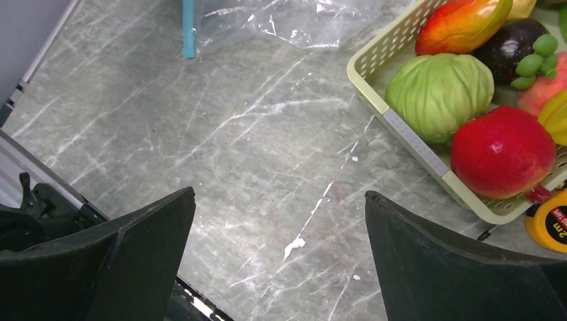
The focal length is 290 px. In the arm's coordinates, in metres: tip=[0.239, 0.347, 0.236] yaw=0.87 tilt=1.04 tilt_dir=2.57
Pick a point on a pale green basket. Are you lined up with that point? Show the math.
Pale green basket: at (374, 63)
Where the gripper would land if lowered vertically: (323, 202)
Gap right in the picture: about 0.067 m
Gap up in the picture: about 0.157 m
Picture right, in the arm's axes = (cos(yaw), sin(yaw)) = (cos(0.87), sin(0.87)) = (0.645, 0.764)
Picture up, in the arm's axes = (-sin(yaw), cos(yaw)) = (-0.764, 0.645)
Move = gap right * picture right + gap up * picture up = 0.067 * (0.645, 0.764) + 0.157 * (-0.764, 0.645) = (-0.077, 0.152) m
New position = tip + move = (0.239, 0.347) + (-0.077, 0.152) = (0.162, 0.499) m
Distance to move = sqrt((-0.077)^2 + 0.152^2) = 0.170 m
Lined up (within 0.02 m)? 0.170 >= 0.02, so no
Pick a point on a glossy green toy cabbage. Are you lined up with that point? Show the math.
Glossy green toy cabbage: at (440, 88)
Where the gripper would land if lowered vertically: (323, 202)
Gap right in the picture: about 0.118 m
Gap up in the picture: about 0.100 m
Picture right, in the arm's axes = (cos(yaw), sin(yaw)) = (cos(0.87), sin(0.87)) = (0.645, 0.764)
Picture up, in the arm's axes = (-sin(yaw), cos(yaw)) = (-0.764, 0.645)
Move = gap right * picture right + gap up * picture up = 0.118 * (0.645, 0.764) + 0.100 * (-0.764, 0.645) = (0.000, 0.155) m
New position = tip + move = (0.239, 0.347) + (0.000, 0.155) = (0.239, 0.502) m
Distance to move = sqrt(0.000^2 + 0.155^2) = 0.155 m
Lined up (within 0.02 m)? 0.155 >= 0.02, so no
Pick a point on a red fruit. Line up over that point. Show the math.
Red fruit: at (503, 148)
Where the gripper would land if lowered vertically: (323, 202)
Gap right in the picture: about 0.154 m
Gap up in the picture: about 0.039 m
Picture right, in the arm's axes = (cos(yaw), sin(yaw)) = (cos(0.87), sin(0.87)) = (0.645, 0.764)
Picture up, in the arm's axes = (-sin(yaw), cos(yaw)) = (-0.764, 0.645)
Move = gap right * picture right + gap up * picture up = 0.154 * (0.645, 0.764) + 0.039 * (-0.764, 0.645) = (0.070, 0.143) m
New position = tip + move = (0.239, 0.347) + (0.070, 0.143) = (0.309, 0.490) m
Distance to move = sqrt(0.070^2 + 0.143^2) = 0.159 m
Lined up before the move (within 0.02 m)? 0.159 >= 0.02, so no
